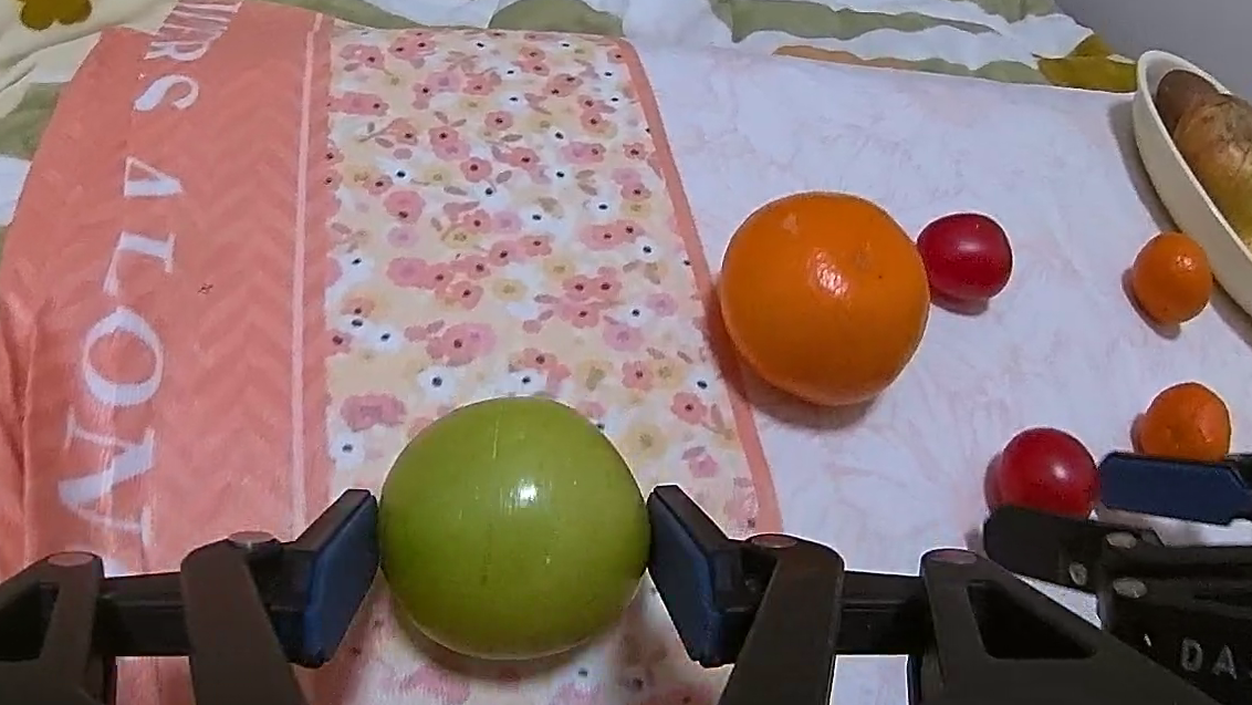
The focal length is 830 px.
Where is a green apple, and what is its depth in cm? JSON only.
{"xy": [513, 516], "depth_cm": 13.0}
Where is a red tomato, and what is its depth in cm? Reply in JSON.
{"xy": [968, 256], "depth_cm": 23.4}
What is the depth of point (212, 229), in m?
0.21
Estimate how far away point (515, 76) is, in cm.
26.6
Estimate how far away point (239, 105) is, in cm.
23.4
